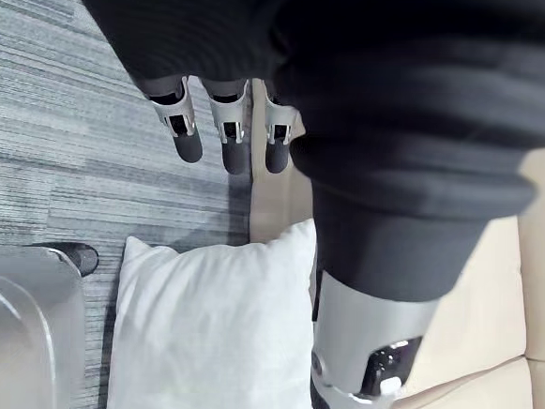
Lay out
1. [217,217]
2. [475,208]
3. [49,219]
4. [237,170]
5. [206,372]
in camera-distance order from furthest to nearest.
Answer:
[217,217] > [49,219] > [206,372] > [237,170] > [475,208]

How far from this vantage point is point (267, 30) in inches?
2.43

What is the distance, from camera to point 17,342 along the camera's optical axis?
167 millimetres

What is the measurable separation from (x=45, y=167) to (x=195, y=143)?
0.490 metres

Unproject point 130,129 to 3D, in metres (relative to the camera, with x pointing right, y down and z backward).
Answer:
(-0.279, -0.147, -0.580)

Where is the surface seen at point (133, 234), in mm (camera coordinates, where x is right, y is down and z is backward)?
(-259, 55, -547)

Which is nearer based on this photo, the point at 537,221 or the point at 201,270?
the point at 201,270

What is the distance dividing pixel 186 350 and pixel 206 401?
0.071 meters

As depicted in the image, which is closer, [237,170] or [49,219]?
[237,170]

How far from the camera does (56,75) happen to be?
0.536 meters

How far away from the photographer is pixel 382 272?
2.43 inches

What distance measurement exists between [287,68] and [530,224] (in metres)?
0.776

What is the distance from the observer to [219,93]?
127 mm

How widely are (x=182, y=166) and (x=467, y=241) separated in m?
0.612

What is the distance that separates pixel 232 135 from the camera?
169 millimetres

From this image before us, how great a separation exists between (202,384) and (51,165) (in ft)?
1.440

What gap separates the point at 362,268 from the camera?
0.209 feet

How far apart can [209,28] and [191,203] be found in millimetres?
572

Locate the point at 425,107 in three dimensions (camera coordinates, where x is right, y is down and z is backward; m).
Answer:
(0.026, -0.017, -0.048)

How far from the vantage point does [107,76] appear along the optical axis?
57.5 centimetres

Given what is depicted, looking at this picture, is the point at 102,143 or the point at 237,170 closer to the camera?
the point at 237,170

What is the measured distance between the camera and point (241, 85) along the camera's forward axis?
130 mm

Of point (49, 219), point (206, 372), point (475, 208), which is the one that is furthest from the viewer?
point (49, 219)
